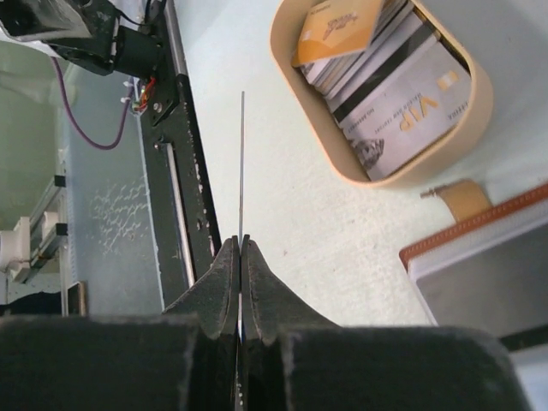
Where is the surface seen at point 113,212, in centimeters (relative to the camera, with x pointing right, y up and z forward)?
(-27.9, -1.2, 61.8)

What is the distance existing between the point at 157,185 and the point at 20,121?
1187 mm

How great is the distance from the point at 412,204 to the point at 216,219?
232mm

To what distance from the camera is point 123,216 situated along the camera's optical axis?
0.586 m

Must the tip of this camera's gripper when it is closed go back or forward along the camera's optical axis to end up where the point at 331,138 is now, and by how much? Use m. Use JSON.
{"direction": "forward", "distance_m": 0.130}

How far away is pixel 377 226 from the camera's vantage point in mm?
281

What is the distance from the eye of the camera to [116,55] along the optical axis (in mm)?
485

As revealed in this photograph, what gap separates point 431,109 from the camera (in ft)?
0.802

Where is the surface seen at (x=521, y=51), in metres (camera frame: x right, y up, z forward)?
(0.144, 0.090, 0.226)

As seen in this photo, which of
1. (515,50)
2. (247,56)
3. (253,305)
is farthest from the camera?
(247,56)

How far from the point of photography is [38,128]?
54.87 inches

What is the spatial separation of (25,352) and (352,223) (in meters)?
0.279

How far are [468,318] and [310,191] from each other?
155 millimetres

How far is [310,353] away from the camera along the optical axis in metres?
0.031

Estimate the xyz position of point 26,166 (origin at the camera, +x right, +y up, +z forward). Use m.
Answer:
(-1.100, 0.173, 1.542)

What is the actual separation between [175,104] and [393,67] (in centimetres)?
32.2

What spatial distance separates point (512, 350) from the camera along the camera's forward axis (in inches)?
8.10

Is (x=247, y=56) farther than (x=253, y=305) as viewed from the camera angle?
Yes

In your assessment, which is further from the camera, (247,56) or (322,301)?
(247,56)

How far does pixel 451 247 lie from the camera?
0.234 metres

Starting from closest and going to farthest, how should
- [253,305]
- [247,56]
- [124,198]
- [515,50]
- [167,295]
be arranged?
[253,305] < [515,50] < [247,56] < [167,295] < [124,198]

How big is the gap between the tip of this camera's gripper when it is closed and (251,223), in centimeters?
23.0

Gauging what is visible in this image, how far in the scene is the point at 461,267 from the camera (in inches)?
8.88

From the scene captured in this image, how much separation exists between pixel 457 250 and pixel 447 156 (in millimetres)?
57

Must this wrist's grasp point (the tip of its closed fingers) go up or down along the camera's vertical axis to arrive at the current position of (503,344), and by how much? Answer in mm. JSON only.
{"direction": "down", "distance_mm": 59}

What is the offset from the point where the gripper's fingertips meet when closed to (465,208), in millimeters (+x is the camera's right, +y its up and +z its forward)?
(132, 15, 89)

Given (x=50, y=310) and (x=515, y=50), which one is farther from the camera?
(x=50, y=310)
